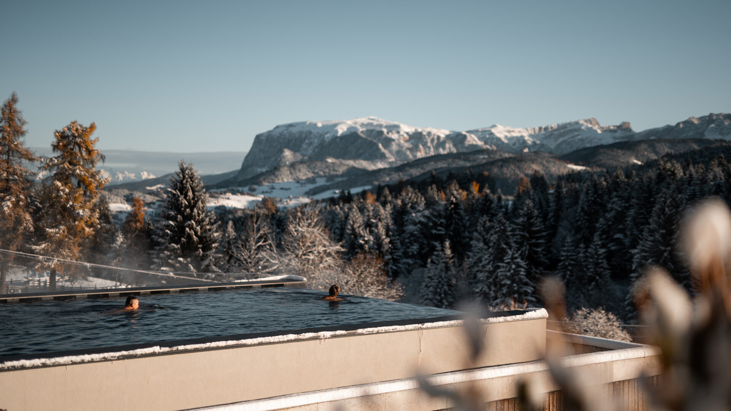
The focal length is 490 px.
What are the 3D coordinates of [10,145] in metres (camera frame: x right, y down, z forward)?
(-19.94, -3.39, 27.58)

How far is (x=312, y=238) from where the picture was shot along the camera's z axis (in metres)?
37.0

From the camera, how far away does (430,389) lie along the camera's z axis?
117 centimetres

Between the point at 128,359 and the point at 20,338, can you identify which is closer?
the point at 128,359

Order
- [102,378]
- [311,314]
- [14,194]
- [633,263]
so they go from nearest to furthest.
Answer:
[102,378]
[311,314]
[14,194]
[633,263]

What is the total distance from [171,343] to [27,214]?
93.4ft

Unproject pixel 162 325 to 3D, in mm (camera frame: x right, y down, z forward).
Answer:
(-3552, 2104, 8594)

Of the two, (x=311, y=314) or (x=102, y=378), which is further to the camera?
(x=311, y=314)

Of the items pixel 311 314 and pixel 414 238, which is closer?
pixel 311 314

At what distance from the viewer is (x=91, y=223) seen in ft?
101

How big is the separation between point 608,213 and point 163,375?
67612mm

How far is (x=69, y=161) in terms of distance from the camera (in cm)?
2972

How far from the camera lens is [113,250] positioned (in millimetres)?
53906

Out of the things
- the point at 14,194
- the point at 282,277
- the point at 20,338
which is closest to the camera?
the point at 20,338

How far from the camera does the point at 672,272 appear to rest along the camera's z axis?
40.8m

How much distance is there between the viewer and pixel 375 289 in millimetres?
37250

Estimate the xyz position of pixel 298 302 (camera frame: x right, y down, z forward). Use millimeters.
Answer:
(-1602, 2310, 11695)

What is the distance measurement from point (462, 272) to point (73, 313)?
51925mm

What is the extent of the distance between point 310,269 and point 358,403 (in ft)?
96.7

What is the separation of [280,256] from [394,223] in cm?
4146

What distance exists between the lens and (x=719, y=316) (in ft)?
3.18

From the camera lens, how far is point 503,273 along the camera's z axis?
148 ft

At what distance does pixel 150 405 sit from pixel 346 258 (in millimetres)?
47584
